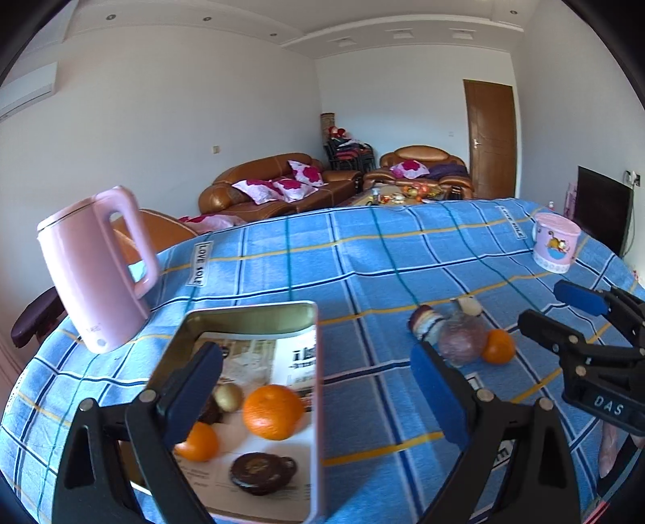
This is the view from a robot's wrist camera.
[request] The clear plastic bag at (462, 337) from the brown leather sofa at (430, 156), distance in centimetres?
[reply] 380.0 centimeters
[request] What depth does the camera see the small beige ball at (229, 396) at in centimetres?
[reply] 17.9 centimeters
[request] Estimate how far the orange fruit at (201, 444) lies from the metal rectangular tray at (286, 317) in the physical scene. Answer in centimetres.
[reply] 15.2 centimeters
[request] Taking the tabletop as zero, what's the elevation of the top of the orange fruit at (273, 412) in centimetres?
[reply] 3.4 centimeters
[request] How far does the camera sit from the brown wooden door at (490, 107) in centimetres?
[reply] 246.9 centimeters
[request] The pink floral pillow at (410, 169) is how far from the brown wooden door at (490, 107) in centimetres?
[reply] 202.3 centimeters
